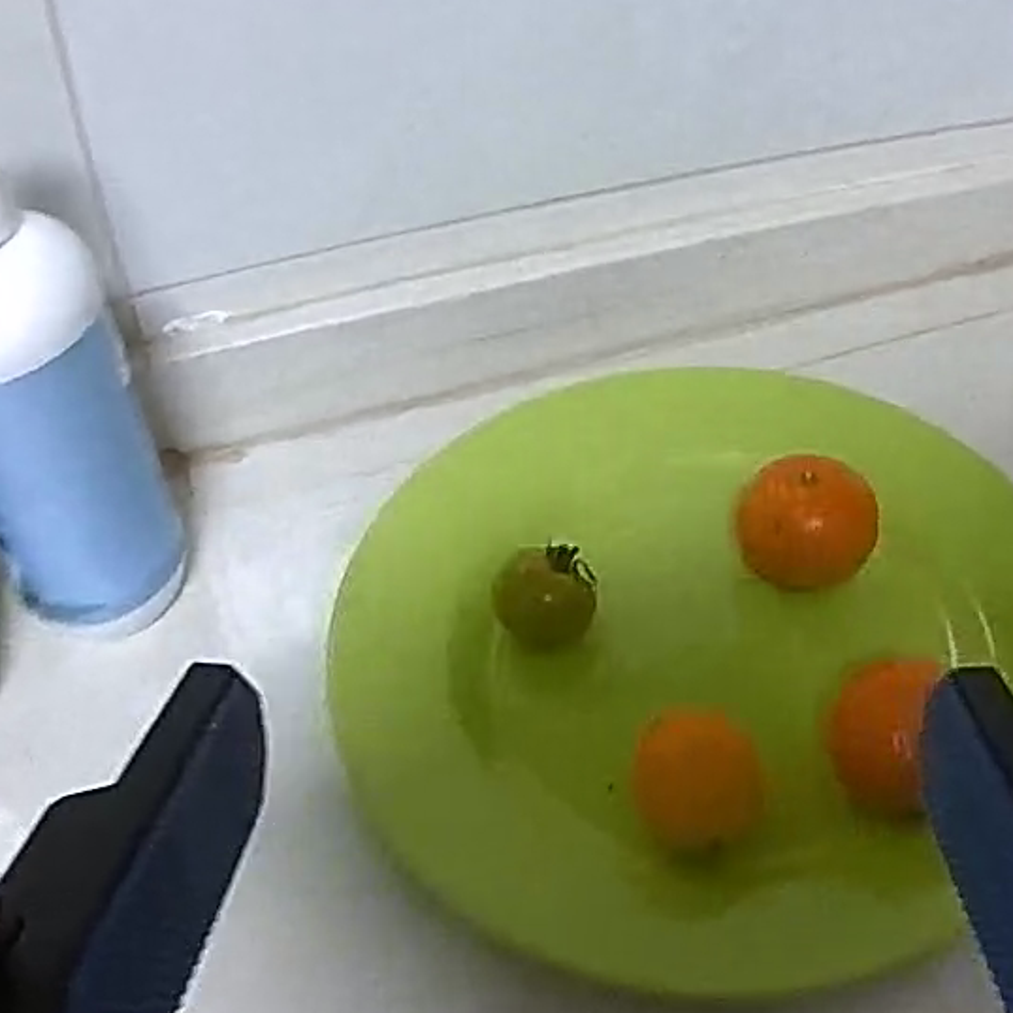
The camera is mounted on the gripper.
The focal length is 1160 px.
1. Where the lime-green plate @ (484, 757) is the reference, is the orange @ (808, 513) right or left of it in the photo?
right
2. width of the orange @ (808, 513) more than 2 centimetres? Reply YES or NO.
YES
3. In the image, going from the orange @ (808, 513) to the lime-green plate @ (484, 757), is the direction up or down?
down
